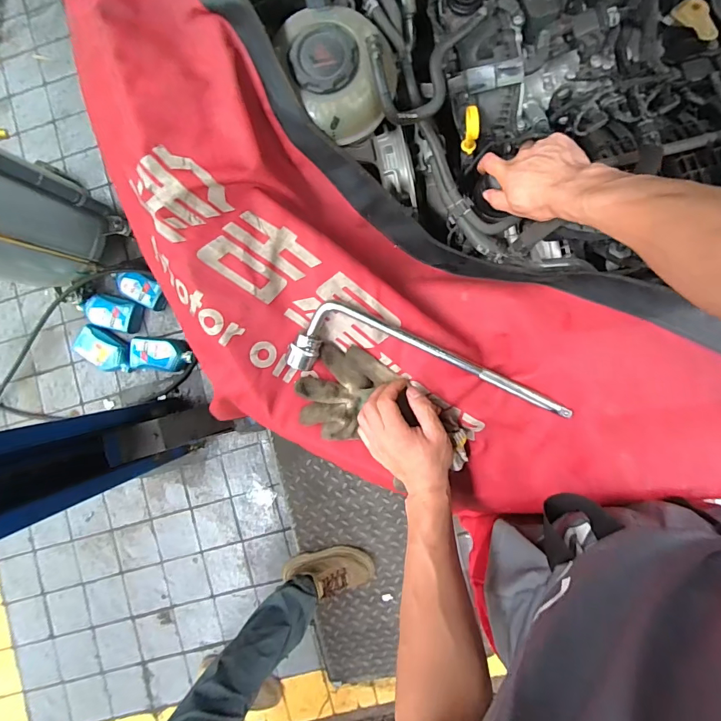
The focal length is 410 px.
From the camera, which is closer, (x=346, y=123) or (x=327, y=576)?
(x=346, y=123)

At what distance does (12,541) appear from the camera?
1.386 metres

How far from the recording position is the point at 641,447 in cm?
53.6

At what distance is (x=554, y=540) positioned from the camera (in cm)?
47.2

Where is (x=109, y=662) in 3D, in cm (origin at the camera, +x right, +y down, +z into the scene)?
(-78.0, 93.1, 140.5)

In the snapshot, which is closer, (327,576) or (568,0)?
(568,0)

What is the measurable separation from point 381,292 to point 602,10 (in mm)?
436

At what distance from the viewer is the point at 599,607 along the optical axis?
1.168 ft

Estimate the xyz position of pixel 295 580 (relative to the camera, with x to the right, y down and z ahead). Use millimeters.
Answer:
(-173, 596, 1199)

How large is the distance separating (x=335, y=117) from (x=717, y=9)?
1.581ft

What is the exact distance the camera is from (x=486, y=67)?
1.528ft

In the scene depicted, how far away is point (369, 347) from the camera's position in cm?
54.9

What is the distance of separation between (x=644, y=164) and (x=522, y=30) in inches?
9.04

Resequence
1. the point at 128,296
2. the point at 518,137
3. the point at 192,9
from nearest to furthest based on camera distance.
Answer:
the point at 192,9 < the point at 518,137 < the point at 128,296

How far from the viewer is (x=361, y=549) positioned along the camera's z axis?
131.1 cm

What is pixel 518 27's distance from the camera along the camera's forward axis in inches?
18.66

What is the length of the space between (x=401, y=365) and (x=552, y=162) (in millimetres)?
304

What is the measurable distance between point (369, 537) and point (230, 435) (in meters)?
0.585

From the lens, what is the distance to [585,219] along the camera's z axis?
15.93 inches

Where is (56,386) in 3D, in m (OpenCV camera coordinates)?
(-1.105, 0.082, 1.557)

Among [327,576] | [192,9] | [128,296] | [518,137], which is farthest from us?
[128,296]

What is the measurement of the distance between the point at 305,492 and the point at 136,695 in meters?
0.805
